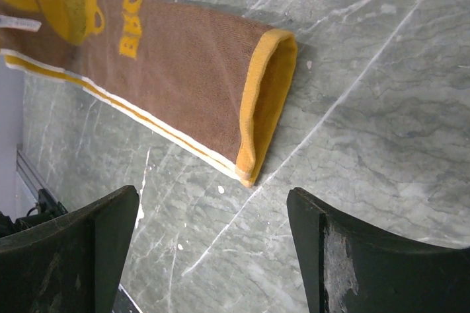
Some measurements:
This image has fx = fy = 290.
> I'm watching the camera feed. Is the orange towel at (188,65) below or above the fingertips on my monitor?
Above.
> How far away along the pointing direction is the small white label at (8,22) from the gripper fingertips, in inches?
~11.1 inches.
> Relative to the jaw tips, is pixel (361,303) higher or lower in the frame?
Lower.
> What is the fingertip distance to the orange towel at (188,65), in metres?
~0.160 metres.
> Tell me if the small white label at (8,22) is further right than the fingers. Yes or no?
No.
